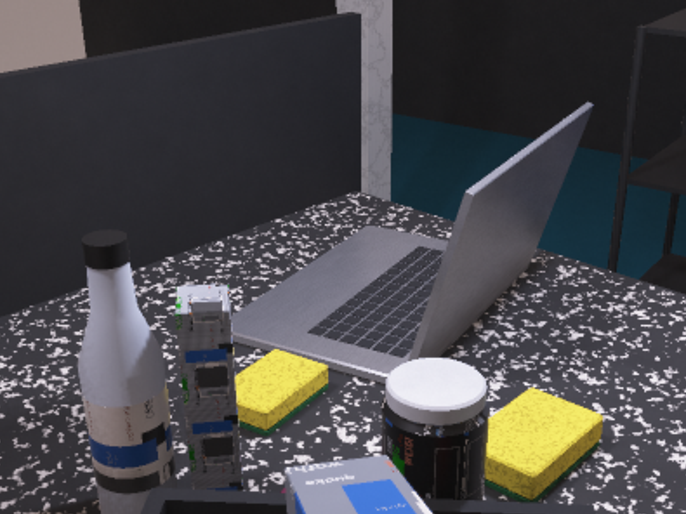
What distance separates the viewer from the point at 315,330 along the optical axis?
0.993 metres

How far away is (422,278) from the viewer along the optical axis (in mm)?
1109

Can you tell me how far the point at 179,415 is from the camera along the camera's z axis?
87.1cm

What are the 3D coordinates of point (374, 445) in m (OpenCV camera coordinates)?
(0.027, 0.164, 0.823)

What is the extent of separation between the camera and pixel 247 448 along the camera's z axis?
0.821 m

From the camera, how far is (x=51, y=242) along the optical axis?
3.545 feet

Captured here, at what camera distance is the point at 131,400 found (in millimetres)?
672

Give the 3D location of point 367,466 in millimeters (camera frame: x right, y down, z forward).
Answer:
(12, 105, 474)

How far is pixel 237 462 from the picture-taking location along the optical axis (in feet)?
2.308

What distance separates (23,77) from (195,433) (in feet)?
1.631

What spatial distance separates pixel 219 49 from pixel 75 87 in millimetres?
200

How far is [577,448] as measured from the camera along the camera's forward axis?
77.8cm

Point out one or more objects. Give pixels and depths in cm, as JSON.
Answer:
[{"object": "bottle", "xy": [122, 388], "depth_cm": 66.7}, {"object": "laptop", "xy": [396, 270], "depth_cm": 113.2}, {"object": "sponge", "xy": [277, 389], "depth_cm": 85.9}]
